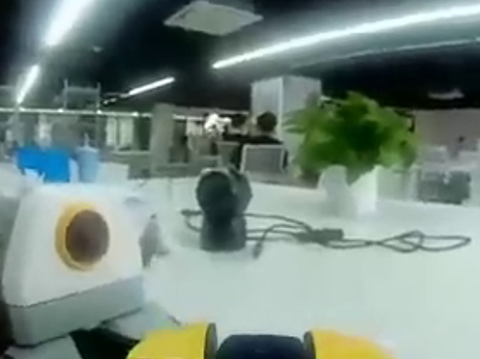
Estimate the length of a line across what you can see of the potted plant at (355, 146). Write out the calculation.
True span ≈ 25.0 cm
Opposite edges: (318, 173), (399, 114)
Span in the image = √((399 − 318)² + (173 − 114)²) = 100 px
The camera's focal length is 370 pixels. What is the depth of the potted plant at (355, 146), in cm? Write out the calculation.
Distance = focal length × true span ÷ span in the image = 370 × 25.0 ÷ 100 = 92.5 cm
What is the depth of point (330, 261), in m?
0.54
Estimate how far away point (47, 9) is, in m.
3.22
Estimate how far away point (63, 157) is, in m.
1.27
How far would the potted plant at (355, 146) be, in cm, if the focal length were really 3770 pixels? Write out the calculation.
Distance = focal length × true span ÷ span in the image = 3770 × 25.0 ÷ 100 = 942.5 cm
